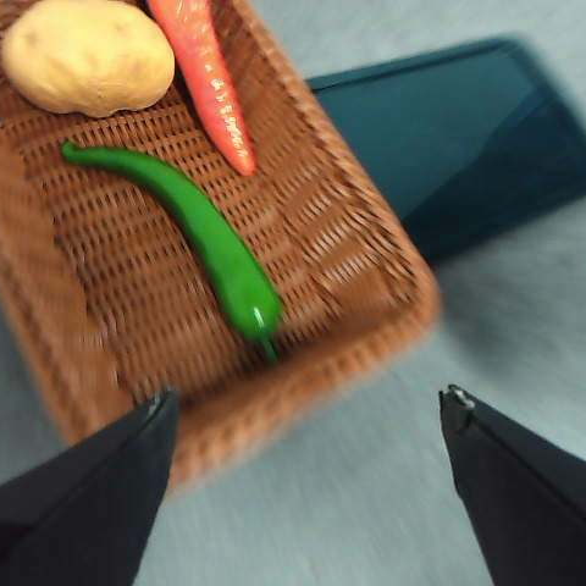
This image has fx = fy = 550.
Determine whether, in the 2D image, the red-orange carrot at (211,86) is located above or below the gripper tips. Above
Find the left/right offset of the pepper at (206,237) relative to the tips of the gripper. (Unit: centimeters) 5.9 cm to the left
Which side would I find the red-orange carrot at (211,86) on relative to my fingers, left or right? Left
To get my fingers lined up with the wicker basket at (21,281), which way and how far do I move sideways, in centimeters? 12.9 cm to the left
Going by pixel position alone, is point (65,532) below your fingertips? Yes
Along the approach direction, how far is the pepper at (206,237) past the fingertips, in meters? 0.185 m
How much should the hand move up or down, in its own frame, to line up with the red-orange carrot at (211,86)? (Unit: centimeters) 7.2 cm up
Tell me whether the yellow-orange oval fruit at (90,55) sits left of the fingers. Yes
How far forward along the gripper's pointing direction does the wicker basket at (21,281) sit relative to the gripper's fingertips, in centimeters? 11.9 cm
